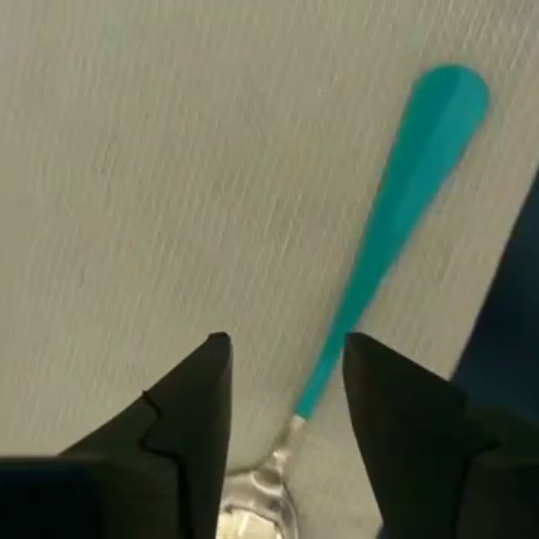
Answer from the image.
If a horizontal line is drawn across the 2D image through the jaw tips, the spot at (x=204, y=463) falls below it.
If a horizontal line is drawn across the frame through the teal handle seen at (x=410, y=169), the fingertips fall below it.
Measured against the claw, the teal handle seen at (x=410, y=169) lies right.
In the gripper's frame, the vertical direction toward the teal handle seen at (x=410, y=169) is up.
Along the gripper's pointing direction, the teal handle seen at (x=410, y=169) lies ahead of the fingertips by 46 mm.
